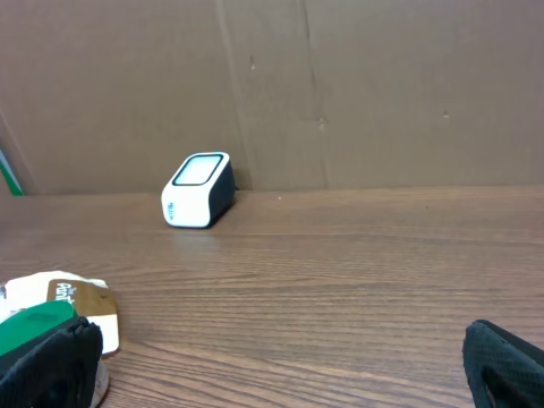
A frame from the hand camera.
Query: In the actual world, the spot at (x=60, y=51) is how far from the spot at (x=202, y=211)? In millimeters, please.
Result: distance from the spot at (x=60, y=51) to the spot at (x=202, y=211) is roughly 474 millimeters
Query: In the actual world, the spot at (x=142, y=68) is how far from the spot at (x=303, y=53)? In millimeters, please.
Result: distance from the spot at (x=142, y=68) to the spot at (x=303, y=53) is roughly 313 millimeters
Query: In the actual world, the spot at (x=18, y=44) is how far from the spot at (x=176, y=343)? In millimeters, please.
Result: distance from the spot at (x=18, y=44) to the spot at (x=176, y=343) is roughly 752 millimeters
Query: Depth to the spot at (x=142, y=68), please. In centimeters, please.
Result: The camera is separated from the spot at (x=142, y=68) by 69.0 centimeters.
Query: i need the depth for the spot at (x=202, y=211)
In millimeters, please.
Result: In camera coordinates, the spot at (x=202, y=211) has a depth of 580 millimeters.
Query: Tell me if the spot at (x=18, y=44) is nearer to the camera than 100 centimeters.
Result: yes
